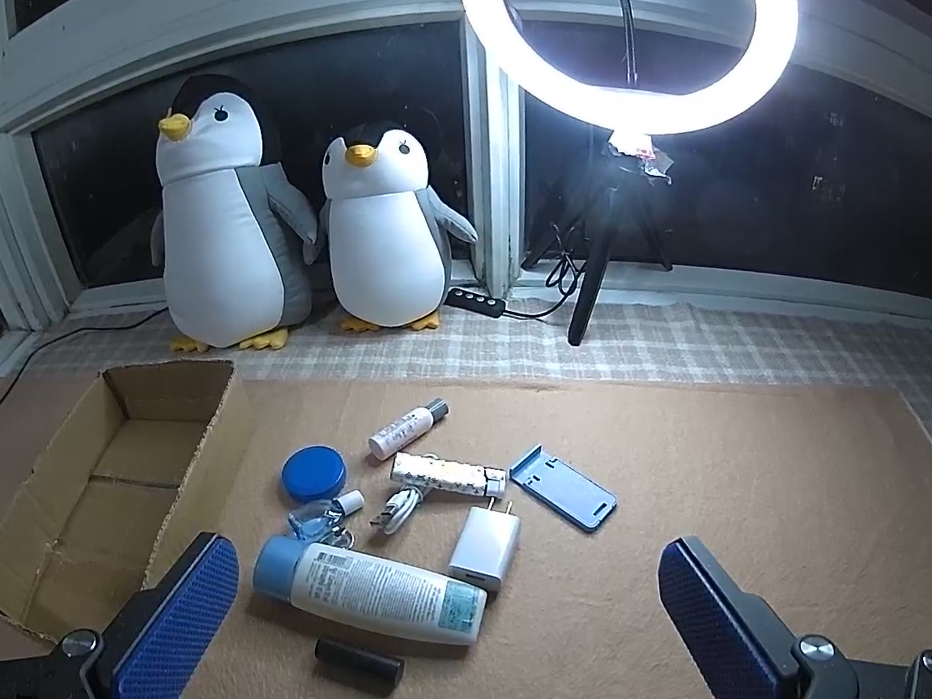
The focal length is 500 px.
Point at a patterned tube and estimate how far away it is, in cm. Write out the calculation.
Position in the image: (449, 475)
Edge pixels: (392, 467), (505, 484)
Size in pixels = √((505 − 392)² + (484 − 467)²) = 114 px
Physical size ≈ 8.2 cm
Distance from the camera = focal length × physical size / size in pixels = 500 × 8.2 / 114 = 36.0 cm
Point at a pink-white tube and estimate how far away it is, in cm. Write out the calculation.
Position in the image: (406, 429)
Edge pixels: (369, 453), (446, 403)
Size in pixels = √((446 − 369)² + (453 − 403)²) = 92 px
Physical size ≈ 7.6 cm
Distance from the camera = focal length × physical size / size in pixels = 500 × 7.6 / 92 = 41.3 cm
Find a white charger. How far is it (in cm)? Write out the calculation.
Position in the image: (487, 548)
Edge pixels: (457, 539), (512, 560)
Size in pixels = √((512 − 457)² + (560 − 539)²) = 59 px
Physical size ≈ 3.7 cm
Distance from the camera = focal length × physical size / size in pixels = 500 × 3.7 / 59 = 31.4 cm
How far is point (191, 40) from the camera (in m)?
0.376
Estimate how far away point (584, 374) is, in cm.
45.8
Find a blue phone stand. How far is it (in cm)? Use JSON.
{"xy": [562, 488], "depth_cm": 35.3}
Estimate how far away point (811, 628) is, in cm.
24.3
